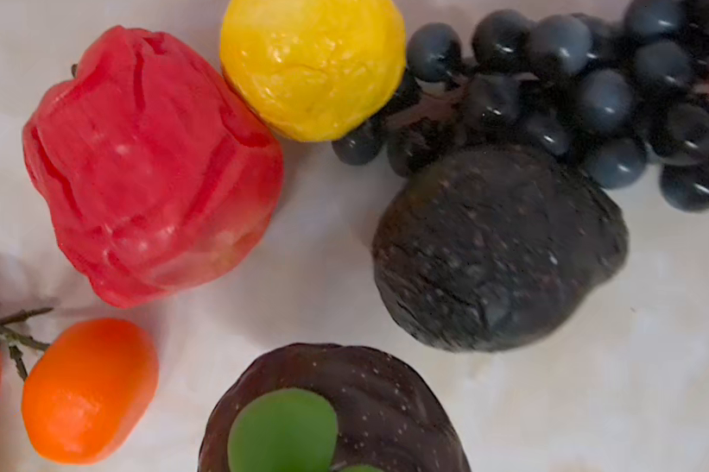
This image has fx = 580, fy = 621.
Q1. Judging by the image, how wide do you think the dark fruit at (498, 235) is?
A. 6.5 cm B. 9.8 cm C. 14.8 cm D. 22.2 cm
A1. A.

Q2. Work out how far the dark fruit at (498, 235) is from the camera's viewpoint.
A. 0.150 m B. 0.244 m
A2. A.

